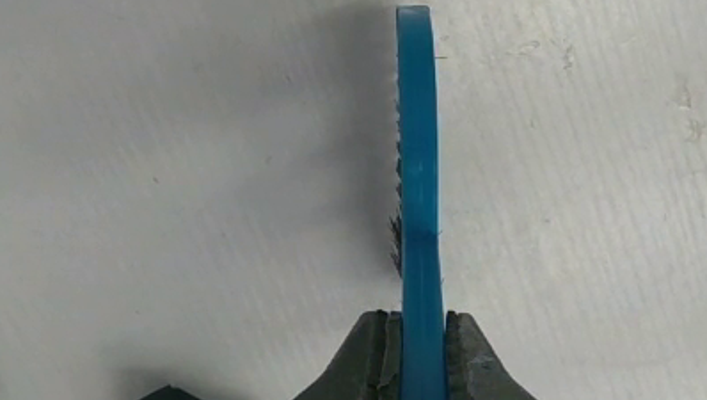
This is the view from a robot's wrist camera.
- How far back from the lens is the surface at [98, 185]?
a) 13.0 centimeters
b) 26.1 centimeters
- b
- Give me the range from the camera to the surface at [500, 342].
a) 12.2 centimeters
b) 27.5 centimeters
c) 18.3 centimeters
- b
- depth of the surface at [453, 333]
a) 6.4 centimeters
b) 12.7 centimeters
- b
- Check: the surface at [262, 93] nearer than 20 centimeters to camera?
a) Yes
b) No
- b
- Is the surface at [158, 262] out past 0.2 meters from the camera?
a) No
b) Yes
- b
